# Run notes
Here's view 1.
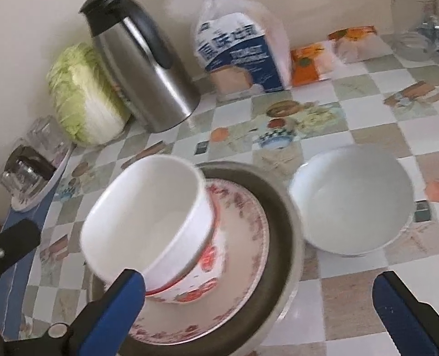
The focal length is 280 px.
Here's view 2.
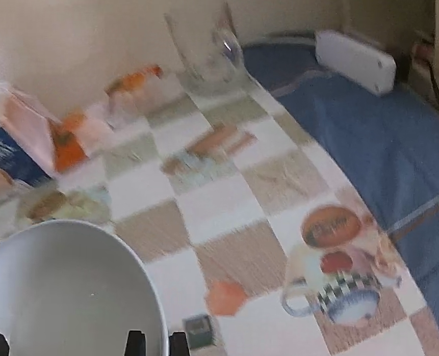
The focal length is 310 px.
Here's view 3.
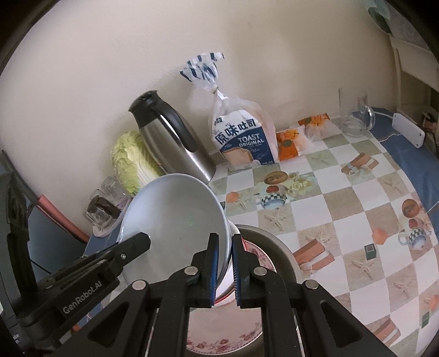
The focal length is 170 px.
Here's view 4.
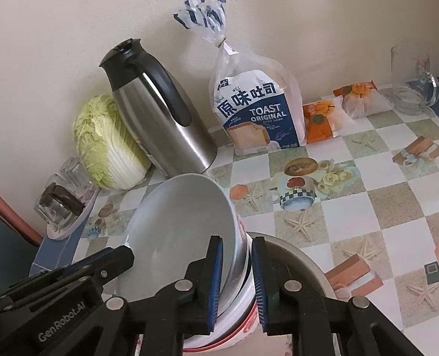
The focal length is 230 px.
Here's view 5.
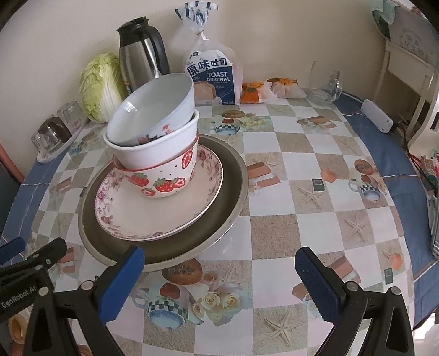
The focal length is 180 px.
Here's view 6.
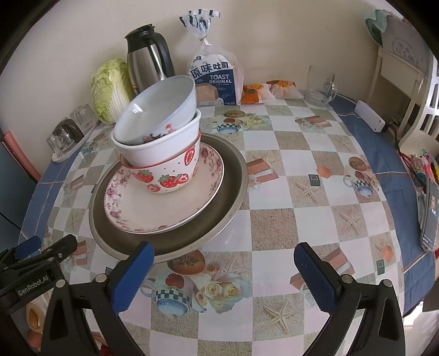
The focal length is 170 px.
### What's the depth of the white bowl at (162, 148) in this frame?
160mm

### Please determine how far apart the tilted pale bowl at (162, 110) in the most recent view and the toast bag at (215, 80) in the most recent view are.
233mm

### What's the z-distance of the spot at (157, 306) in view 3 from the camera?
63mm

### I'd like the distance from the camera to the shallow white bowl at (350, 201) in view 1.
250mm

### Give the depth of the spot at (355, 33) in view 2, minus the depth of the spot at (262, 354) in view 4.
345mm

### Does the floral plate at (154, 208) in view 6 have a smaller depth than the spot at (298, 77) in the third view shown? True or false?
true

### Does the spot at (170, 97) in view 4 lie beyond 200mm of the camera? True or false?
true

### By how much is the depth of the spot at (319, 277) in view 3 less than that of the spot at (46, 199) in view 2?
148mm

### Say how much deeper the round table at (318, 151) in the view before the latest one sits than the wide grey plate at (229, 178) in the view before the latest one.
95mm

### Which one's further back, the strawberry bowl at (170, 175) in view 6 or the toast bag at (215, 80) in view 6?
the toast bag

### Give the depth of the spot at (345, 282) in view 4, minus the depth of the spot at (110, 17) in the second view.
-218mm

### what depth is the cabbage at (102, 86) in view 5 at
365mm

